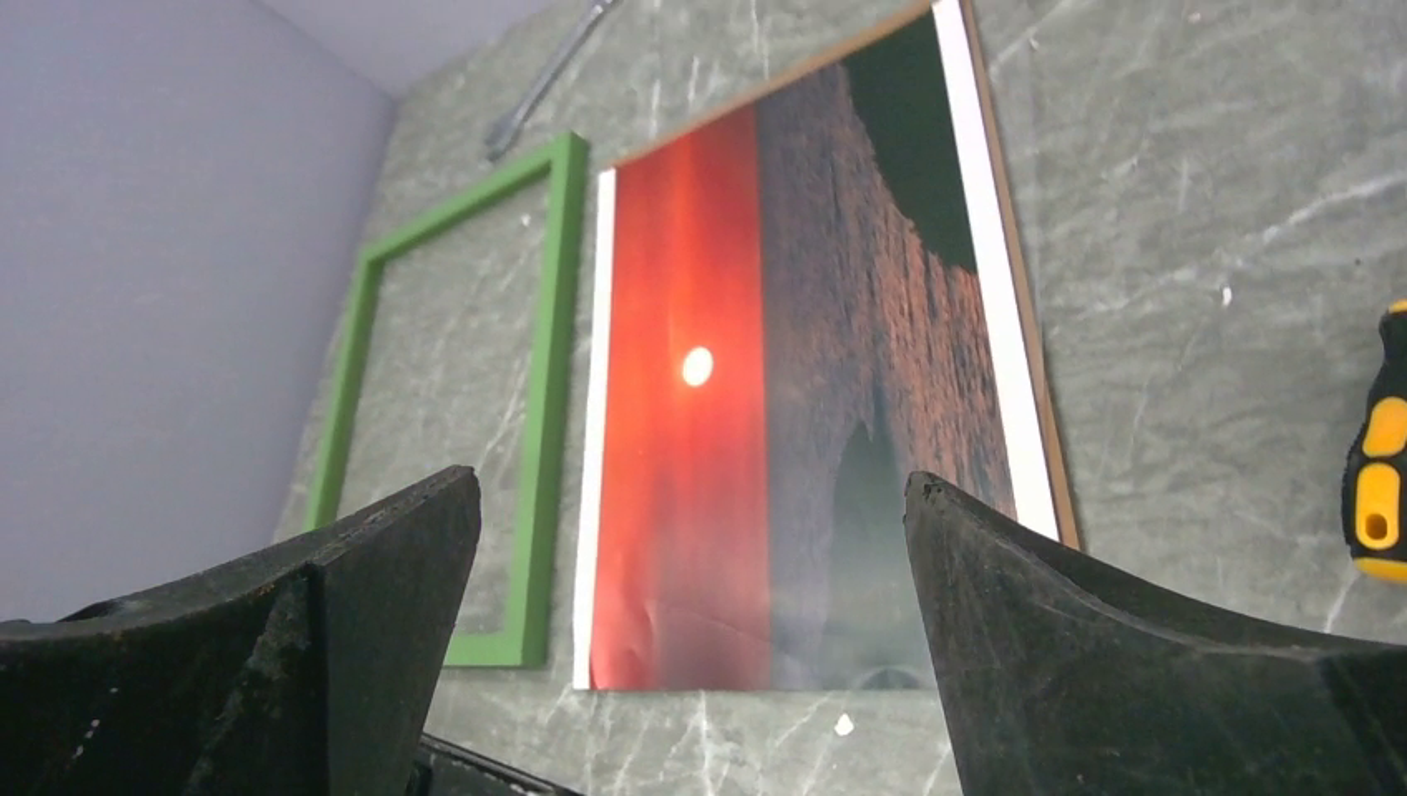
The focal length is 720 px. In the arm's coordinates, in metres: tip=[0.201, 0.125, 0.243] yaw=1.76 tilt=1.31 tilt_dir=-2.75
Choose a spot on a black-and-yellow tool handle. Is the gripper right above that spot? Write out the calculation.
Black-and-yellow tool handle: pixel (1374, 496)
Where the gripper would land: (1011, 588)
Offset right in the picture ≈ 0.130 m
Offset up in the picture ≈ 0.021 m
Picture right, in the arm's axes = (cos(yaw), sin(yaw)) = (cos(1.76), sin(1.76)) = (-0.188, 0.982)
Picture up, in the arm's axes = (-sin(yaw), cos(yaw)) = (-0.982, -0.188)
Move = offset right × picture right + offset up × picture up = 0.130 × (-0.188, 0.982) + 0.021 × (-0.982, -0.188) = (-0.045, 0.124) m
Goal = tip + move = (0.201, 0.125) + (-0.045, 0.124) = (0.156, 0.249) m
Distance to move = √((-0.045)² + 0.124²) = 0.132 m
Lined up (within 0.02 m)? 0.132 ≥ 0.02, so no
